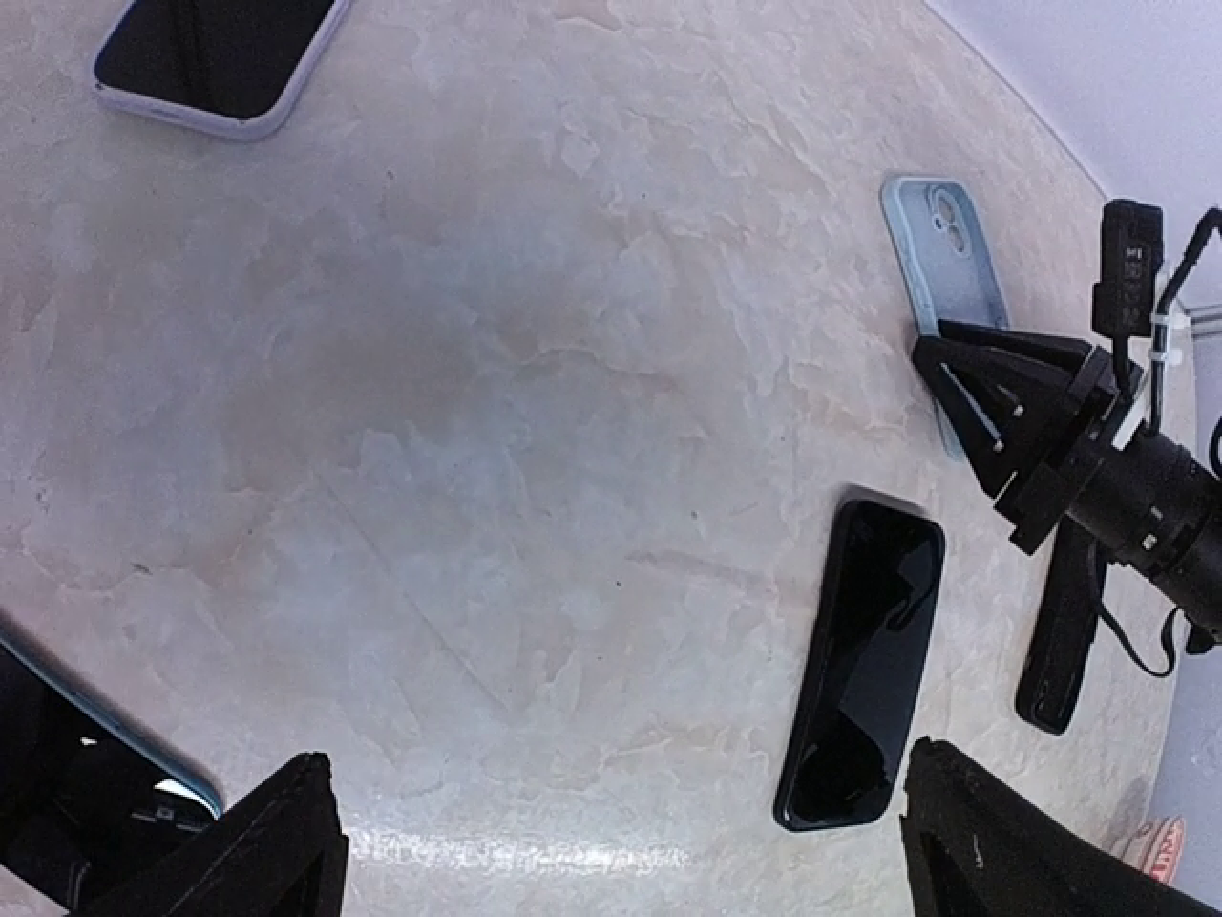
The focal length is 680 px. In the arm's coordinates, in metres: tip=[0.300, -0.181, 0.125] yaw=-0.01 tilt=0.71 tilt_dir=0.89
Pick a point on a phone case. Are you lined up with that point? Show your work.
Phone case: pixel (936, 228)
Where the gripper would land, going straight down: (441, 654)
Offset right in the picture ~ 0.264 m
Offset up in the picture ~ 0.192 m
Picture right, in the arm's axes = (cos(yaw), sin(yaw)) = (cos(-0.01), sin(-0.01)) = (1.000, -0.010)
Picture up, in the arm's axes = (-sin(yaw), cos(yaw)) = (0.010, 1.000)
Move = offset right * picture right + offset up * picture up = 0.264 * (1.000, -0.010) + 0.192 * (0.010, 1.000) = (0.266, 0.189) m
New position = tip + move = (0.300, -0.181) + (0.266, 0.189) = (0.566, 0.008) m
Length of the move = sqrt(0.266**2 + 0.189**2) = 0.326 m
Lined up (within 0.02 m)? 0.326 >= 0.02, so no
